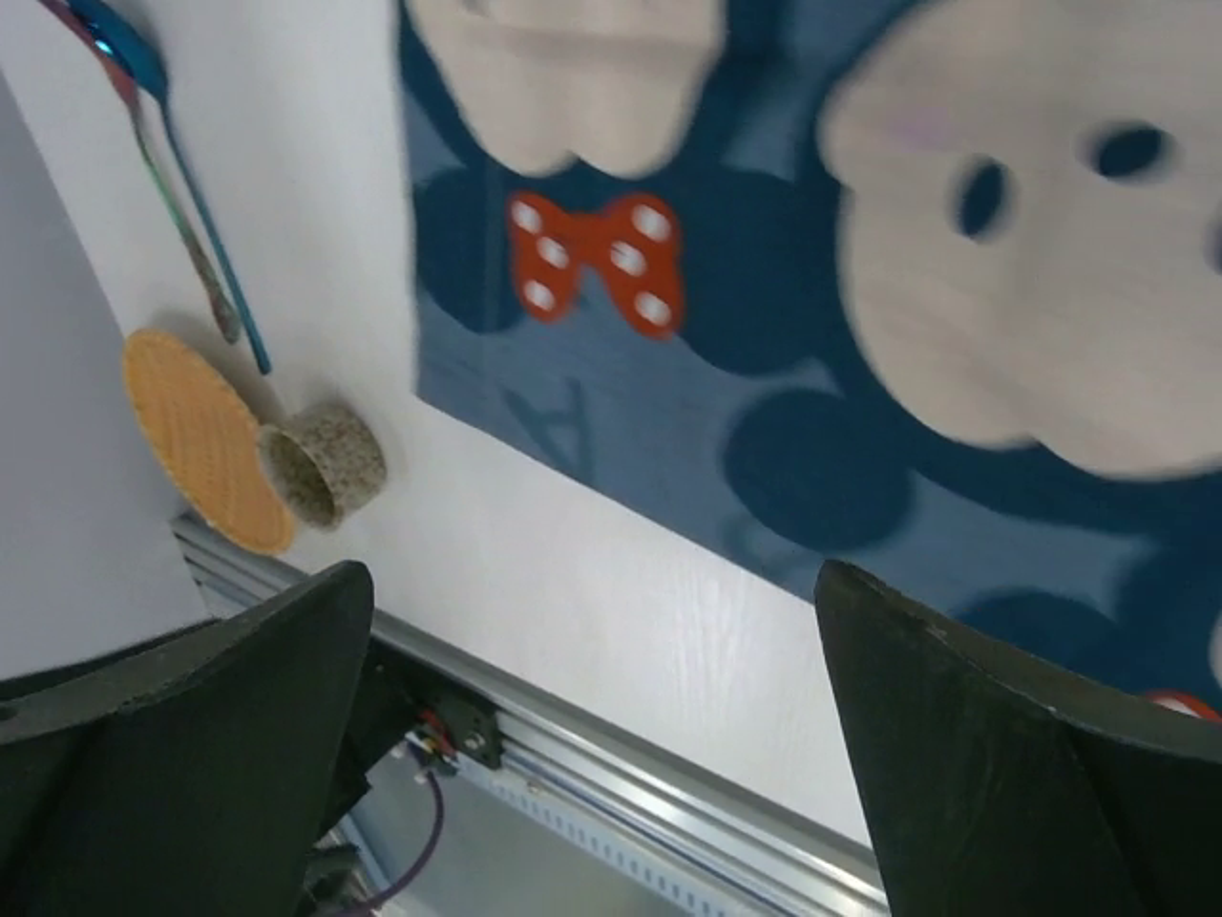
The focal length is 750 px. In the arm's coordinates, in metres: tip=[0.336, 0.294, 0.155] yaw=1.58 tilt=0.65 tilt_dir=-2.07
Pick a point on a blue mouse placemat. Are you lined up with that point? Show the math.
Blue mouse placemat: pixel (821, 277)
Going straight down, the gripper lands at: (824, 341)
Gap right in the image: about -0.004 m
Gap up in the image: about 0.021 m
Image right, in the arm's axes = (cos(yaw), sin(yaw)) = (cos(1.58), sin(1.58)) = (-0.009, 1.000)
Image up, in the arm's axes = (-sin(yaw), cos(yaw)) = (-1.000, -0.009)
Move = gap right * image right + gap up * image up = -0.004 * (-0.009, 1.000) + 0.021 * (-1.000, -0.009) = (-0.021, -0.004) m
Target = tip + move = (0.336, 0.294) + (-0.021, -0.004) = (0.315, 0.290) m
Distance to move = sqrt((-0.021)^2 + (-0.004)^2) = 0.021 m
Lined up (within 0.02 m)? 0.021 >= 0.02, so no
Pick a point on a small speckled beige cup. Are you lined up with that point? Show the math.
Small speckled beige cup: pixel (319, 457)
Going straight down, the gripper lands at: (824, 341)
Gap right in the image: about -0.259 m
Gap up in the image: about -0.126 m
Image right, in the arm's axes = (cos(yaw), sin(yaw)) = (cos(1.58), sin(1.58)) = (-0.009, 1.000)
Image up, in the arm's axes = (-sin(yaw), cos(yaw)) = (-1.000, -0.009)
Move = gap right * image right + gap up * image up = -0.259 * (-0.009, 1.000) + (-0.126) * (-1.000, -0.009) = (0.128, -0.258) m
Target = tip + move = (0.336, 0.294) + (0.128, -0.258) = (0.464, 0.036) m
Distance to move = sqrt(0.128^2 + (-0.258)^2) = 0.288 m
Lined up (within 0.02 m)? 0.288 >= 0.02, so no
